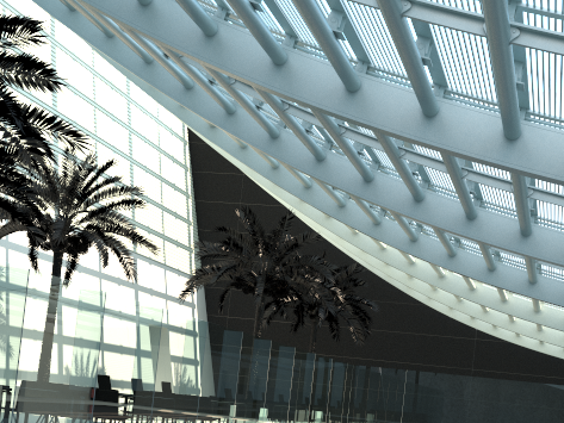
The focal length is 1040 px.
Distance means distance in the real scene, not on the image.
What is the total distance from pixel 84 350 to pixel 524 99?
9594mm

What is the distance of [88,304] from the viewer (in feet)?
59.4

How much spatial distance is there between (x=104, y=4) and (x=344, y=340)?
3114cm

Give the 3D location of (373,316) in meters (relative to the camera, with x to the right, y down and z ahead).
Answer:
(3.81, 4.36, 42.96)

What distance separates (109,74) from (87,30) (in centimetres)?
1859

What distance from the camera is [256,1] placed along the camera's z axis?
448 inches

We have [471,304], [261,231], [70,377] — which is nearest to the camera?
[70,377]

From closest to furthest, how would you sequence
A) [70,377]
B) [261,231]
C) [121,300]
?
[70,377] < [121,300] < [261,231]

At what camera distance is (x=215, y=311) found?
44.8 metres

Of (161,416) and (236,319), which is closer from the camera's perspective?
(161,416)

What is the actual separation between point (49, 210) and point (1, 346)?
55.1 ft

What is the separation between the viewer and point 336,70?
38.2ft

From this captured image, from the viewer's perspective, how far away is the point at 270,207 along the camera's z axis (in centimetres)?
4503

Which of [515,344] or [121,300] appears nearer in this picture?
[121,300]

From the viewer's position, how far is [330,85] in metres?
12.4

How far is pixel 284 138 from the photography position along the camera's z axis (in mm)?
18911

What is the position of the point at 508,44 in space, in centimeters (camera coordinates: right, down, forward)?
(190, -137, 897)

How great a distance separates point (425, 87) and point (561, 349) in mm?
31451

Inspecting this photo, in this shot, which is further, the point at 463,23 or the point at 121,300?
the point at 121,300

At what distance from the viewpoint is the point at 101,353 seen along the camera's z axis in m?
18.7

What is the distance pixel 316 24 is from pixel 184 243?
33647mm

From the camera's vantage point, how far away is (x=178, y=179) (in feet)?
145

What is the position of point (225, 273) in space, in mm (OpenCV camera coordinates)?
(-1701, 1899, 31616)
